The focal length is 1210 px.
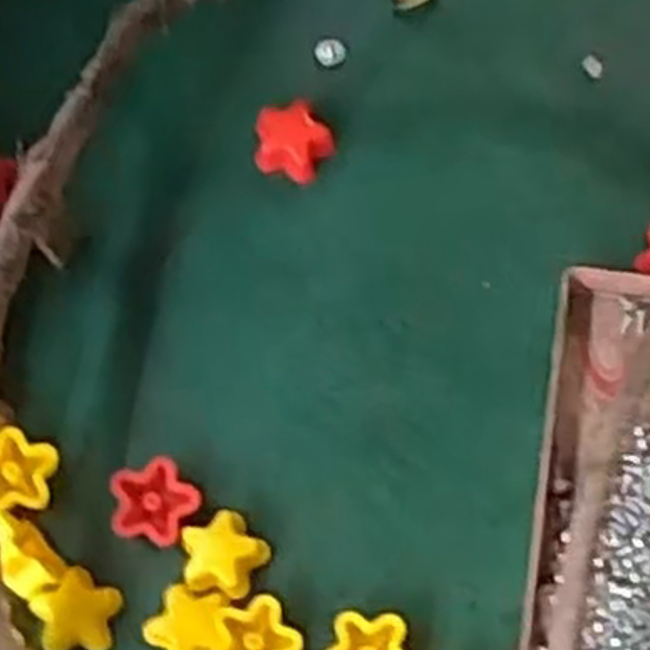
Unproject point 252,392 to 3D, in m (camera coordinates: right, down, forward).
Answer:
(-0.023, 0.022, 0.396)

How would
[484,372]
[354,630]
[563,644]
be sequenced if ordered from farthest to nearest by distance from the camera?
[484,372], [354,630], [563,644]

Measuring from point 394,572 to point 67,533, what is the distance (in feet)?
0.34

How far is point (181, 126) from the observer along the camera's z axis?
1.403 feet

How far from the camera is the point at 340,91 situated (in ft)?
1.42

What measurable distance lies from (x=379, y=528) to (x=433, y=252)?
94mm

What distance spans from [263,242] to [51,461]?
10.0 centimetres

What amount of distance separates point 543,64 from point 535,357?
10.8 cm

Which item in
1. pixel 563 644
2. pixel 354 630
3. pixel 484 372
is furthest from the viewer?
pixel 484 372

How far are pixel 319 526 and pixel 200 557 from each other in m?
0.04

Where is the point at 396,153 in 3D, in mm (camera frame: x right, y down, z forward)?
(25, -59, 423)

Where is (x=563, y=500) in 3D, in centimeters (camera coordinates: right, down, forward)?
(7.5, 5.5, 37.3)

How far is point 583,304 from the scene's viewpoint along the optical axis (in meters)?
0.40

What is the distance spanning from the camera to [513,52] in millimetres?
434

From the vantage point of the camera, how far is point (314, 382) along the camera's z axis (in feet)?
1.30

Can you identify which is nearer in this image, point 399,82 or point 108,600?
point 108,600

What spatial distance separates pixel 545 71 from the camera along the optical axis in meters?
0.43

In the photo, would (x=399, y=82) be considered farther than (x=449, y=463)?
Yes

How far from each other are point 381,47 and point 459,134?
0.141ft

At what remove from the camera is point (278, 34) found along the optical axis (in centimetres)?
43.4

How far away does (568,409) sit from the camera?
38.8 centimetres

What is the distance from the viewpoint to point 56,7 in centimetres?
45.0

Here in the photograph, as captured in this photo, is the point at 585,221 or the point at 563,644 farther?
the point at 585,221
